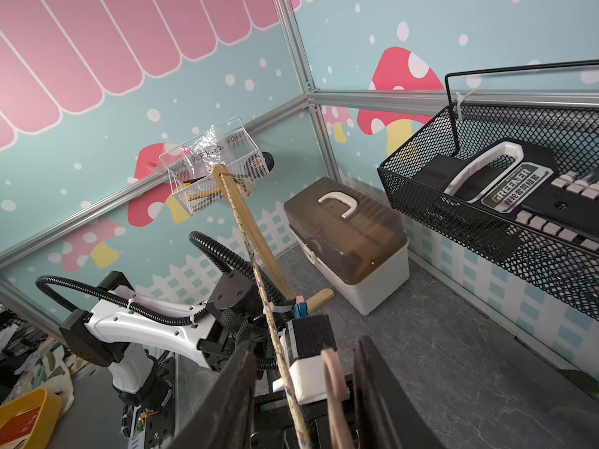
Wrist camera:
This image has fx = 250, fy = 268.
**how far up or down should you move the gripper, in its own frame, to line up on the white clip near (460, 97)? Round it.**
0.07 m up

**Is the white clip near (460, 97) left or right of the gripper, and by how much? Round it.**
0.22 m to the right

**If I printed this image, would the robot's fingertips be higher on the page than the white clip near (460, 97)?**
No

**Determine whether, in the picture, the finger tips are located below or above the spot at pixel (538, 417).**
Above

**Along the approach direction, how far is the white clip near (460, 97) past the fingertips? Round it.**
Around 0.34 m

